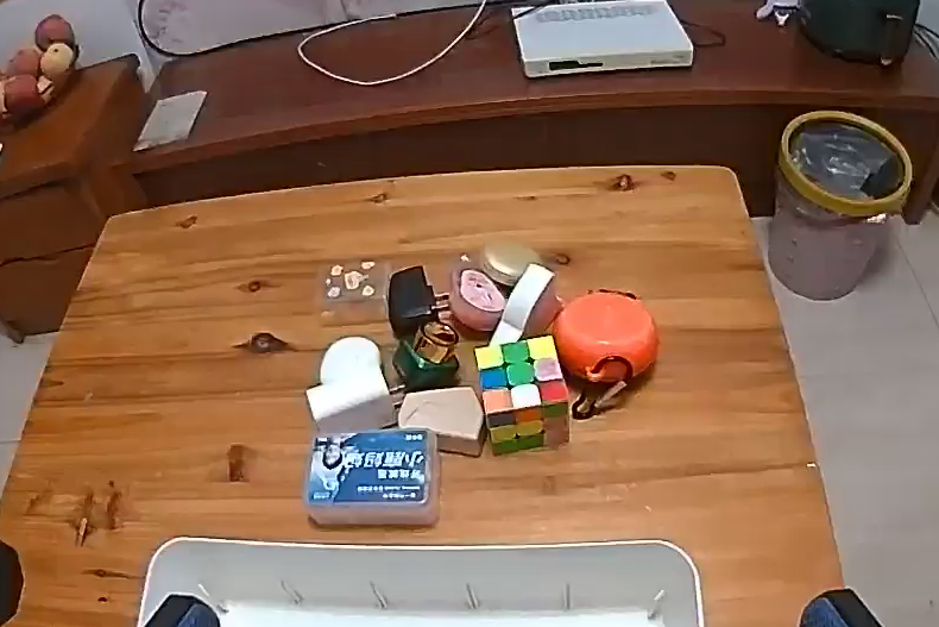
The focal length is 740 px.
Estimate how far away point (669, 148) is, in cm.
133.1
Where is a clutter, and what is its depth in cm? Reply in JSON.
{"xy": [379, 474], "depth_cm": 46.8}
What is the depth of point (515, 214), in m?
0.641
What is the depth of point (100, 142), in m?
1.190
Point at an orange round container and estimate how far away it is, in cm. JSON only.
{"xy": [604, 333], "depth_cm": 50.4}
